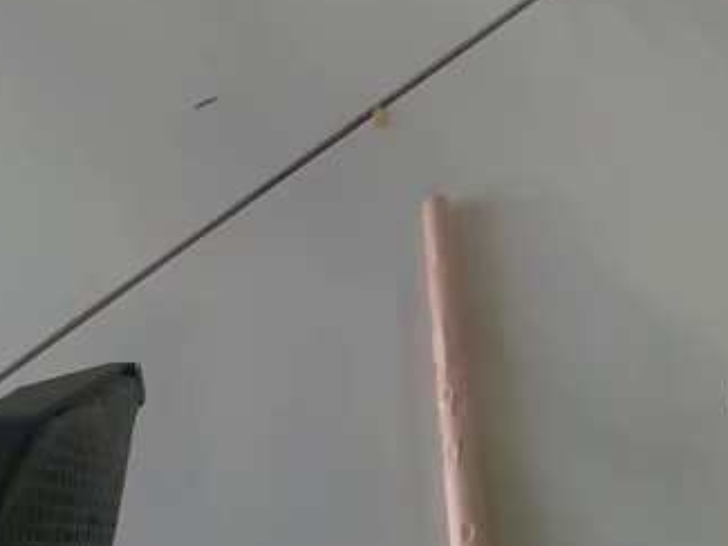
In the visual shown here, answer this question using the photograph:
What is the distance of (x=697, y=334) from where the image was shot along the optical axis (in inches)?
5.91

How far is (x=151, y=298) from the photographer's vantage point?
0.164 metres

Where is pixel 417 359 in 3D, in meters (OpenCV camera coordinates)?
(0.009, 0.015, 0.154)

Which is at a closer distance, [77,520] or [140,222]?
[77,520]

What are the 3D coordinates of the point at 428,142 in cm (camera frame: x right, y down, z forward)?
(1.2, -2.5, 17.1)

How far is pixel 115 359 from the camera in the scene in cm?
16.0

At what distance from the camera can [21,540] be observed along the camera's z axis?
6.8cm

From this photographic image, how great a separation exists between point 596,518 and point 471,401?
0.091 ft

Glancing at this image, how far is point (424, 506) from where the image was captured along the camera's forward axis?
14.3 cm

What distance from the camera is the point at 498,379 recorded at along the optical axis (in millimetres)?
150

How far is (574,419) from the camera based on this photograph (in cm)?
14.6

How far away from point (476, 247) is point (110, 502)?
9.0cm

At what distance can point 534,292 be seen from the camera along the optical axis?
157mm

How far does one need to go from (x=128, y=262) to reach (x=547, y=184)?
0.080 m

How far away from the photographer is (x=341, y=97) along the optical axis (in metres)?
0.177

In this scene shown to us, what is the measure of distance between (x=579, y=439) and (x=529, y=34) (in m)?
0.082

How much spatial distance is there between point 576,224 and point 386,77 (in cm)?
4.8

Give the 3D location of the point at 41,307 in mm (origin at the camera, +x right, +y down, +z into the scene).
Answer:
(-61, 7, 167)
